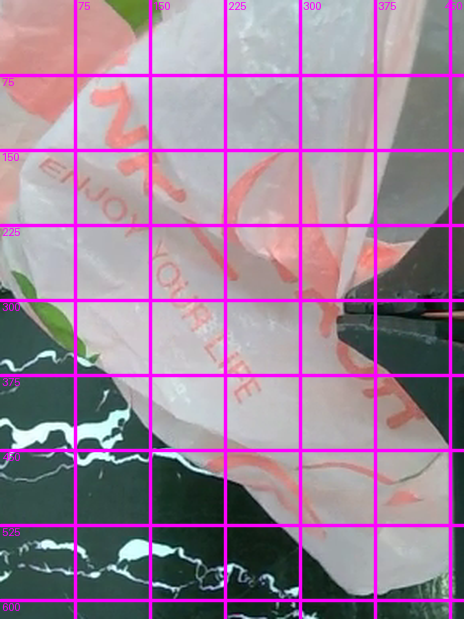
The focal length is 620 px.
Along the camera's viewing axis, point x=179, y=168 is 165 mm out.
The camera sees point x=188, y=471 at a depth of 286 mm.
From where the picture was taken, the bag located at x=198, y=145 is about 162 mm away.
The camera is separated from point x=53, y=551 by 298 mm.
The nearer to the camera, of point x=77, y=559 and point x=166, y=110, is point x=166, y=110.
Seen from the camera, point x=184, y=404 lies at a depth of 181 mm.
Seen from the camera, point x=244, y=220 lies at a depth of 160 mm.
